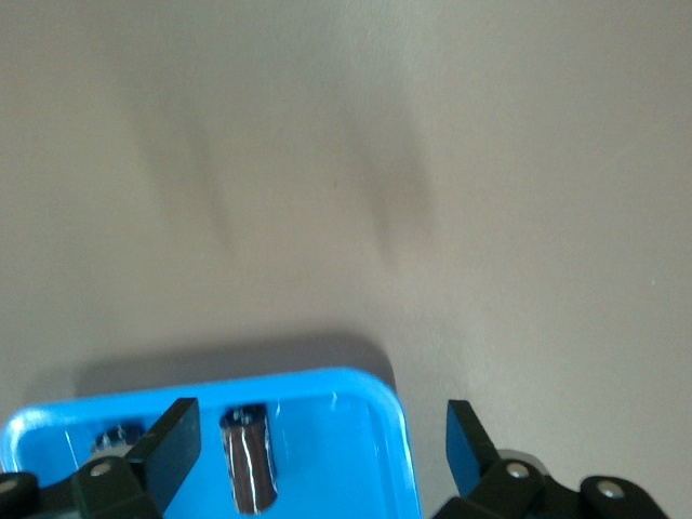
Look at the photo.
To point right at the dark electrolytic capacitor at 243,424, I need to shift 0.05 metres to the left and 0.04 metres down.
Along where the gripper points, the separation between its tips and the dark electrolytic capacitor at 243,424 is 0.08 metres.
